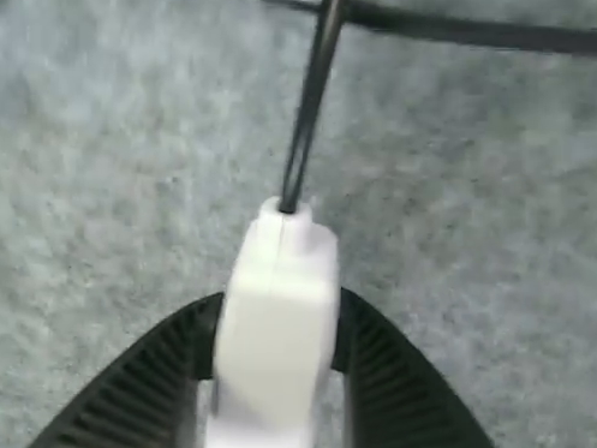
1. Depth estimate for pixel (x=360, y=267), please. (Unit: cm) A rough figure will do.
The camera is 15 cm from pixel (x=360, y=267).
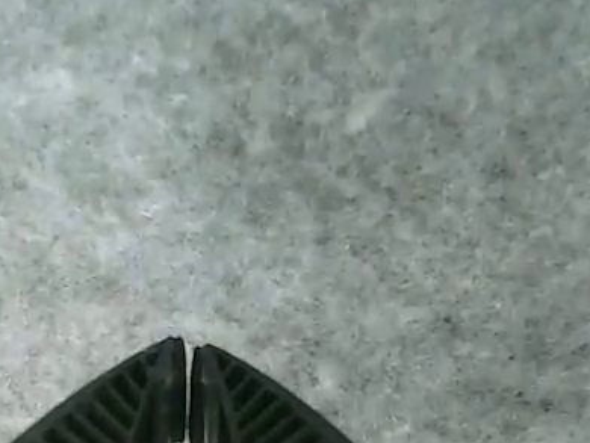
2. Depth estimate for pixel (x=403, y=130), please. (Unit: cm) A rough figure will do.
The camera is 15 cm from pixel (x=403, y=130).
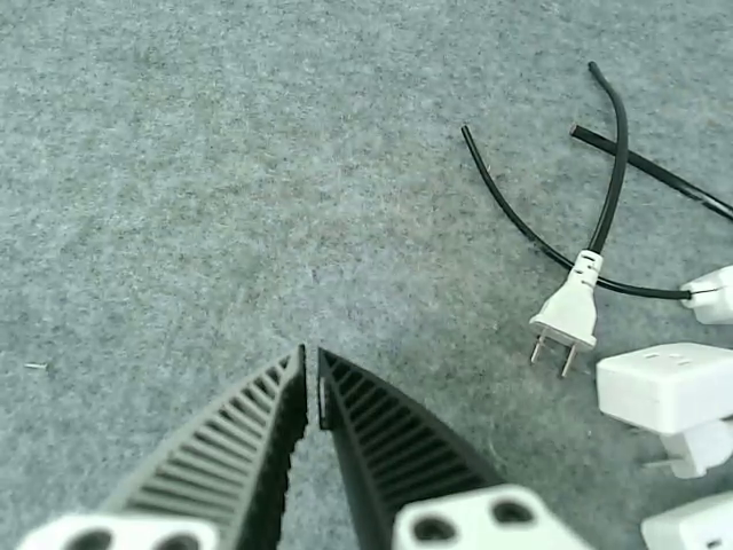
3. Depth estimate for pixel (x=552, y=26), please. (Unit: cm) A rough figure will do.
The camera is 21 cm from pixel (x=552, y=26).
